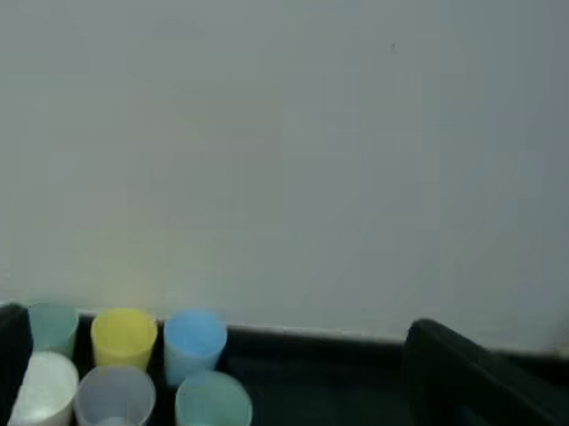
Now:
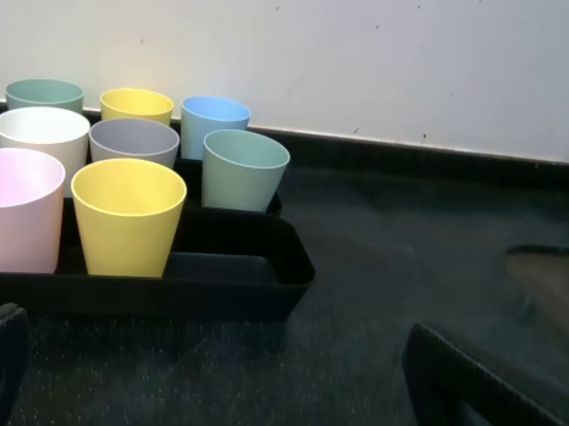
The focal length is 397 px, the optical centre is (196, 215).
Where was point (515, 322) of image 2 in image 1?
out of view
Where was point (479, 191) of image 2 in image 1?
hidden
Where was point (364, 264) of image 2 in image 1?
out of view
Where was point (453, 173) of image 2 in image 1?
hidden
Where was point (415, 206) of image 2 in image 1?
[385, 413]
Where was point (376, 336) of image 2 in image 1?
out of view
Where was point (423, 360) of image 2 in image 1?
on the gripper
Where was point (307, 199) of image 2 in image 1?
[280, 410]
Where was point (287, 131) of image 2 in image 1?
[266, 328]
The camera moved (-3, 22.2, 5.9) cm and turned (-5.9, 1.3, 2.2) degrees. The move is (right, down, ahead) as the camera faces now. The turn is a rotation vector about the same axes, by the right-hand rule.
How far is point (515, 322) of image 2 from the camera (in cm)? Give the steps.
In image 1: out of view, so can't triangulate
Depth by eye ≈ 35.0 cm
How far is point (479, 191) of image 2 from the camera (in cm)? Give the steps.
In image 1: hidden, so can't triangulate
Depth by eye ≈ 60.7 cm
